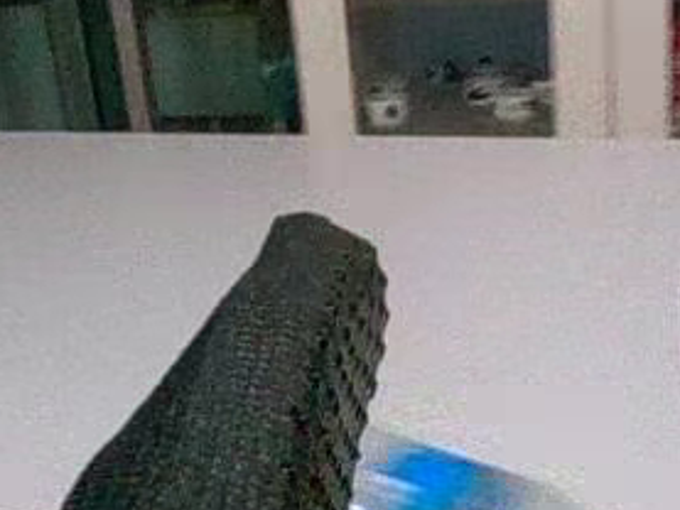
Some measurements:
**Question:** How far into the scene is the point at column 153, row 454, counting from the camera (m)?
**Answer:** About 0.068 m.

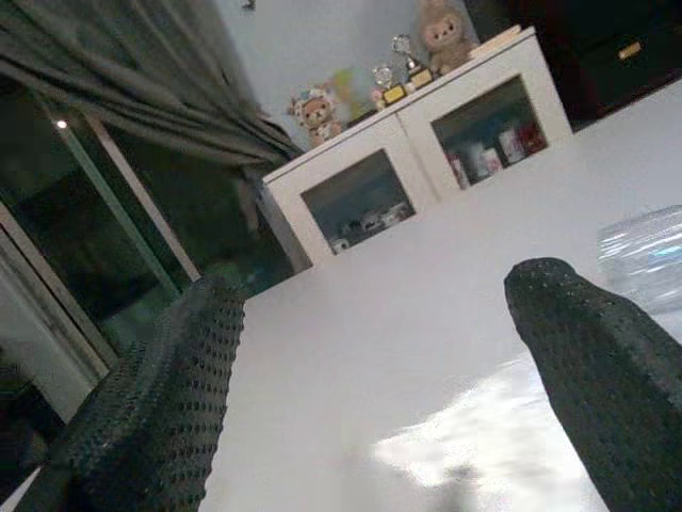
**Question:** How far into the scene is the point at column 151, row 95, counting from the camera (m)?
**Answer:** About 1.202 m.

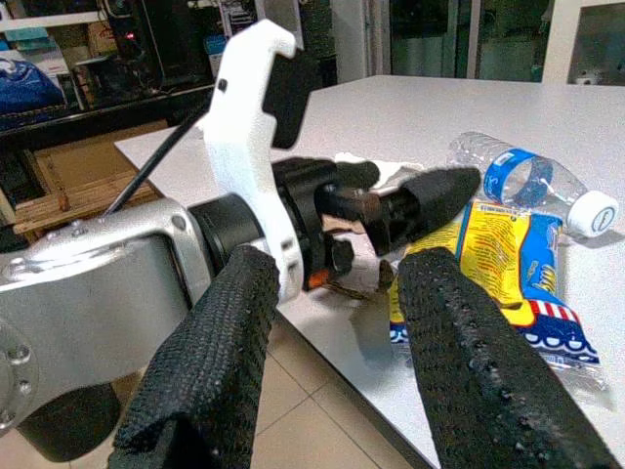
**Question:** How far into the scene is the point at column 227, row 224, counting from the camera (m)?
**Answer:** About 0.157 m.

